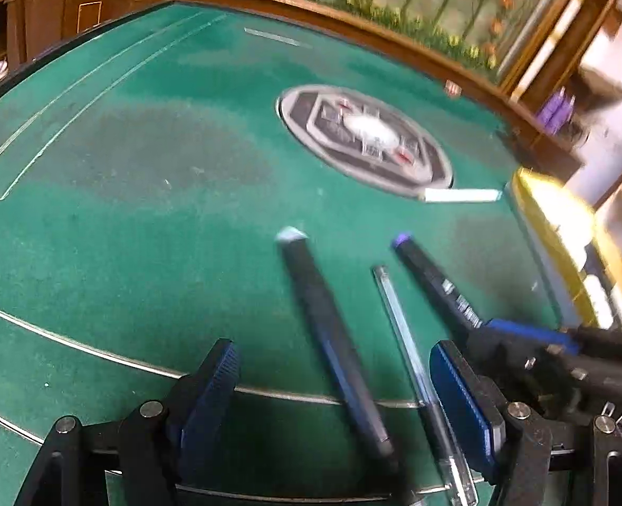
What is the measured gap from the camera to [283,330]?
0.486 feet

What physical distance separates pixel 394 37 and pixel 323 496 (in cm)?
139.0

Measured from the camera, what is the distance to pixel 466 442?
7.2 cm

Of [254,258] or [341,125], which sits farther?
[341,125]

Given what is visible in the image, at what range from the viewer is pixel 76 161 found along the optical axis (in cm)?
16.8

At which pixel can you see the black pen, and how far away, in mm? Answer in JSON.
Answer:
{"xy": [334, 347], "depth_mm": 143}

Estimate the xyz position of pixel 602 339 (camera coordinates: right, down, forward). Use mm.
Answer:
(161, 48, 120)

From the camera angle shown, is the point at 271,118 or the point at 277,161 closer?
the point at 277,161

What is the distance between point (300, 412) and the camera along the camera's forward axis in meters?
0.126

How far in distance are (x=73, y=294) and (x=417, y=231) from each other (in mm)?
223

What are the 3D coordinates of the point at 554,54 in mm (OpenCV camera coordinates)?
(1213, -1026, 1061)

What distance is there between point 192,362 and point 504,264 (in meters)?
0.253

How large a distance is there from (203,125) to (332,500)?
0.253m

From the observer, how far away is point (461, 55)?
1.135 metres

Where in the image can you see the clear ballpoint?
[413, 357]

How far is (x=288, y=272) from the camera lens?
0.170 meters

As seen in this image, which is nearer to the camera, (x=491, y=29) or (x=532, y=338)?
(x=532, y=338)

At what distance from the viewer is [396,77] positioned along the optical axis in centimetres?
51.1

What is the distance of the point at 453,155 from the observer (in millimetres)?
360
